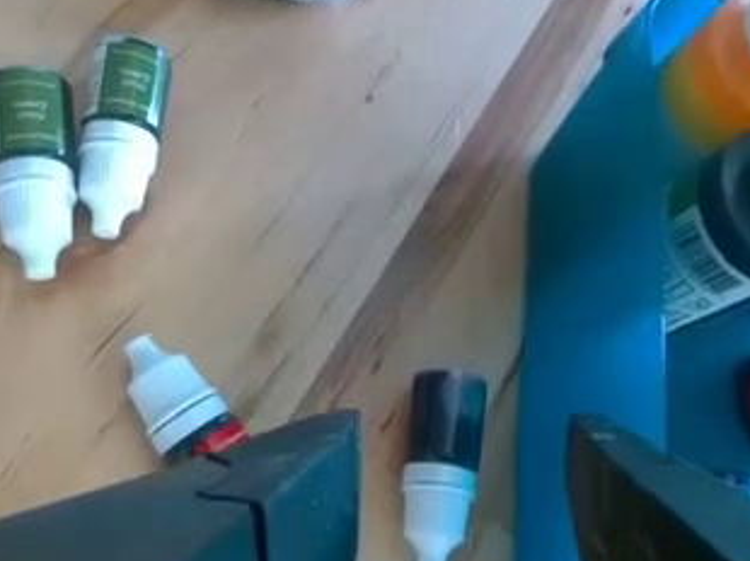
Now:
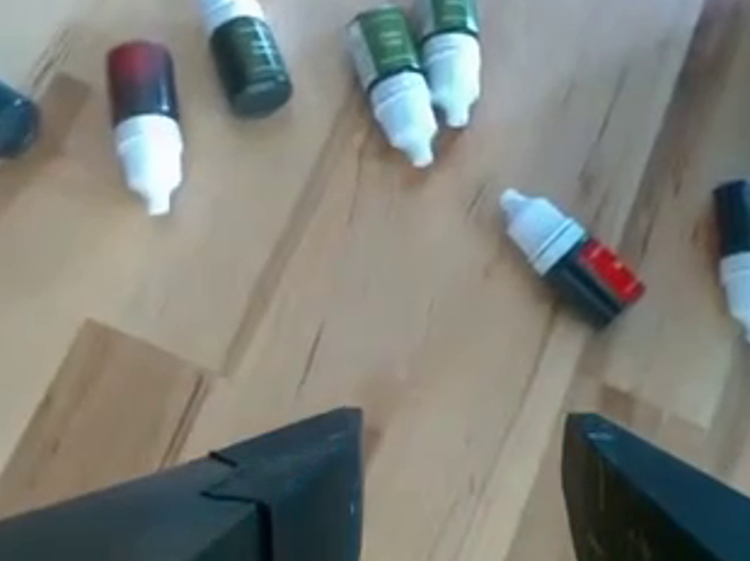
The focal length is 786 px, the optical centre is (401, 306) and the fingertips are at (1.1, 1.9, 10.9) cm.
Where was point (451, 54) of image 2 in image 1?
[111, 146]
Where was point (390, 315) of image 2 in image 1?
out of view
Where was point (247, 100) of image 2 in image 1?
out of view
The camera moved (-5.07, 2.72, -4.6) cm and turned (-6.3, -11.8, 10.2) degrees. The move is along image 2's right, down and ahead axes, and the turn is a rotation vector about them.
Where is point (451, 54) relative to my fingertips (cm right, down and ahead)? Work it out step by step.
Match in image 1: (111, 146)
Lens distortion: small
With the camera's turn undone = (111, 146) rotated by (6.3, 11.8, -10.2) degrees = (249, 104)
Parallax in x = 249 - 451 = -202 px
Pixels from centre = 249 - 401 = -152 px
Depth = (focal length × move right - pixels from centre × move ahead) / parallax = (786 × (-5.07) - (-152) × (-4.6)) / (-202) = (-3985.02 - 699.2) / (-202) = -4684.22 / (-202) = 23.2 cm
Right of the camera = (x - centre x) × depth / focal length = (451 - 401) × 23.2 / 786 = 1.5 cm
Down from the camera = (y - centre y) × depth / focal length = (54 - 306) × 23.2 / 786 = -7.4 cm
From the fingertips = (right, down, depth) - fingertips = (1.5, -7.4, 23.2) - (1.1, 1.9, 10.9) = (0.4, -9.3, 12.3) cm
Is that point where the fingertips would close? no
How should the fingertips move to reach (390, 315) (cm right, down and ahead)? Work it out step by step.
Match in image 1: out of view, so can't triangulate
Depth by eye ≈ 22.5 cm
Right of the camera = (x - centre x) × depth / focal length = (390 - 401) × 22.5 / 786 = -0.3 cm
Down from the camera = (y - centre y) × depth / focal length = (315 - 306) × 22.5 / 786 = 0.3 cm
From the fingertips = (right, down, depth) - fingertips = (-0.3, 0.3, 22.5) - (1.1, 1.9, 10.9) = (-1.4, -1.6, 11.6) cm
Is that point where the fingertips would close? no
